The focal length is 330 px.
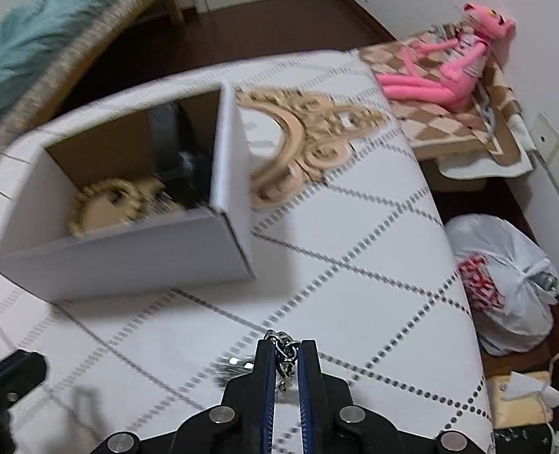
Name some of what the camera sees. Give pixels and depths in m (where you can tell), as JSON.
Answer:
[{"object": "pink plush toy", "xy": [442, 63]}, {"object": "tied white plastic bag", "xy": [507, 277], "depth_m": 0.434}]

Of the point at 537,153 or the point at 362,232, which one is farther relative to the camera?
the point at 537,153

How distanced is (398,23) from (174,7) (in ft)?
5.078

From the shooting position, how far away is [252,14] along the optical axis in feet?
5.806

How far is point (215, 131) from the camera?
247 millimetres

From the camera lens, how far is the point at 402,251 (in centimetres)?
20.1

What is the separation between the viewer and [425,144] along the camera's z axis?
1.882 ft

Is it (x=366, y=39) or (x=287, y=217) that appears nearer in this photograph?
(x=287, y=217)

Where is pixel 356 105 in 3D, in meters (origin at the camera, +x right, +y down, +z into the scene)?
(0.072, -0.118, 0.296)

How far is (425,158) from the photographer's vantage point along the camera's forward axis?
0.568 metres

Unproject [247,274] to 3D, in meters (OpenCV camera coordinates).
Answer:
(-0.020, 0.029, 0.199)

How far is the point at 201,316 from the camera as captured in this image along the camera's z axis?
19.5 centimetres

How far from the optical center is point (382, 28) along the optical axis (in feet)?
4.244

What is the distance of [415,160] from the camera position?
0.250 m

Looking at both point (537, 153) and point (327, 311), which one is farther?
point (537, 153)

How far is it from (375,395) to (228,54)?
158.6 cm

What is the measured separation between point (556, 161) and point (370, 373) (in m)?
0.614

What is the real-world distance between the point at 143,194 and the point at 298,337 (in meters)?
0.177
